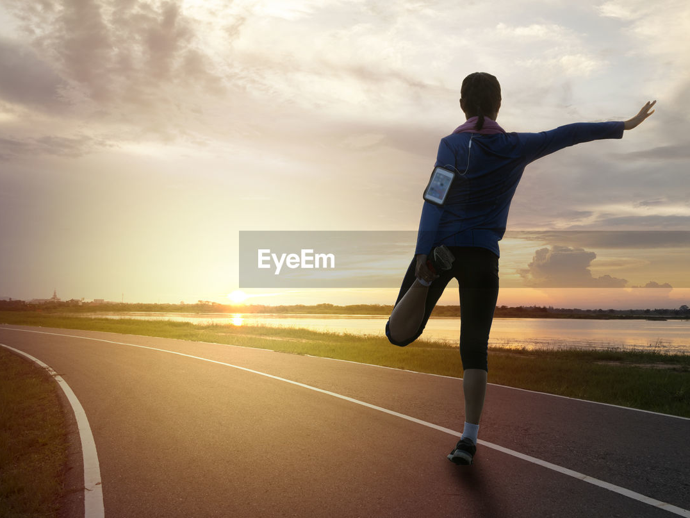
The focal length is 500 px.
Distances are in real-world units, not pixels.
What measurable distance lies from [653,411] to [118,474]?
7204 mm

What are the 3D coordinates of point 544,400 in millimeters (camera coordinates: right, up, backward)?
(3102, -2197, -7717)

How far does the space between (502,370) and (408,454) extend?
36.7ft

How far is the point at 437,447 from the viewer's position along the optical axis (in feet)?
15.9

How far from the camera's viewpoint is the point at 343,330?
153ft

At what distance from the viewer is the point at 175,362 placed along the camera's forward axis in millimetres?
13167

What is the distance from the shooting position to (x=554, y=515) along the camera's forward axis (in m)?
3.21

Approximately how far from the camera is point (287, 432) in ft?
18.5

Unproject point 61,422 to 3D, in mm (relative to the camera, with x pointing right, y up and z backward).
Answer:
(-3749, -2168, -6794)

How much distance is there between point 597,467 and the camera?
14.0ft

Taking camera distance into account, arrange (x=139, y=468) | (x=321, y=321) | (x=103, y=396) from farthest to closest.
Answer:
(x=321, y=321) > (x=103, y=396) > (x=139, y=468)

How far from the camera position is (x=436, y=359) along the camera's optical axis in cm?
1692

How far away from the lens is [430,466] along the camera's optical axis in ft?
14.0

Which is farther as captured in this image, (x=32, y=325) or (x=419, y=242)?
(x=32, y=325)

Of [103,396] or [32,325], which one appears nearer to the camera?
[103,396]

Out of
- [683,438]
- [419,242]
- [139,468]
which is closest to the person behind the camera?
[419,242]

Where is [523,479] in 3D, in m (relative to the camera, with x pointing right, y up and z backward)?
(1.40, -1.74, -3.91)

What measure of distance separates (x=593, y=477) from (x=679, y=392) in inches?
343

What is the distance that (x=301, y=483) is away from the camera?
3965 mm

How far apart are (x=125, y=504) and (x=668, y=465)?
4.48 metres

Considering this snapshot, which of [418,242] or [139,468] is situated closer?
[418,242]

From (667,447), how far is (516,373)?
32.2 feet

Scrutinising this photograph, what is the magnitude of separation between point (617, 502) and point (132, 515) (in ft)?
10.9
